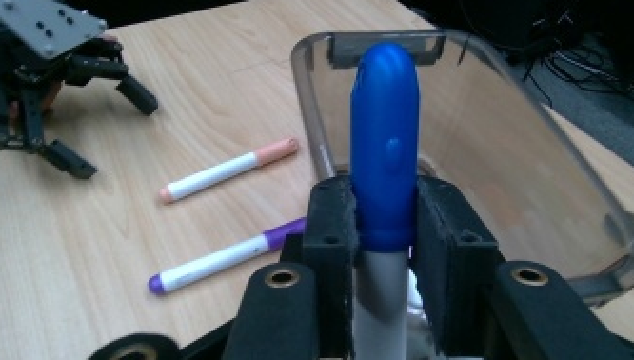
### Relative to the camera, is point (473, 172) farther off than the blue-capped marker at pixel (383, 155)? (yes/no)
yes

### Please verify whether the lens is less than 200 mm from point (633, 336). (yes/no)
no

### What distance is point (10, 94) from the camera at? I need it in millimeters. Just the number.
345

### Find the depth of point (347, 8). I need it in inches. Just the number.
24.1

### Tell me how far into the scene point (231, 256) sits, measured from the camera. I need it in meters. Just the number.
0.321

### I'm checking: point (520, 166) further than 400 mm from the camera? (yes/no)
no

